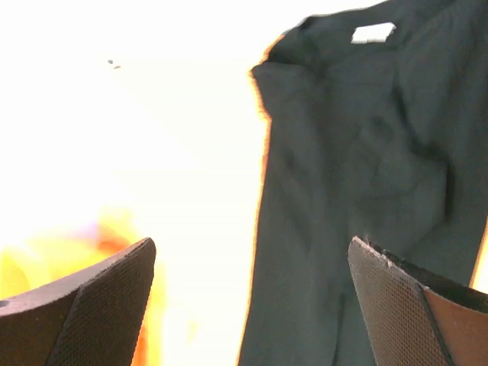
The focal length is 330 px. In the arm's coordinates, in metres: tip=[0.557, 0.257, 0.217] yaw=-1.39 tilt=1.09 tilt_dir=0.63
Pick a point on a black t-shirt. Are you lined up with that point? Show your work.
Black t-shirt: at (368, 185)
Where the gripper would land if it went straight down: (395, 232)
Error right in the image ≈ -0.024 m
Error up in the image ≈ 0.045 m
Image right, in the arm's axes = (cos(yaw), sin(yaw)) = (cos(-1.39), sin(-1.39)) = (0.180, -0.984)
Image up, in the arm's axes = (-sin(yaw), cos(yaw)) = (0.984, 0.180)
Move = error right × image right + error up × image up = -0.024 × (0.180, -0.984) + 0.045 × (0.984, 0.180) = (0.040, 0.032) m
Goal = tip + move = (0.557, 0.257) + (0.040, 0.032) = (0.597, 0.289) m
Distance to move = √(0.040² + 0.032²) = 0.051 m
Lined up (within 0.02 m)? 0.051 ≥ 0.02, so no
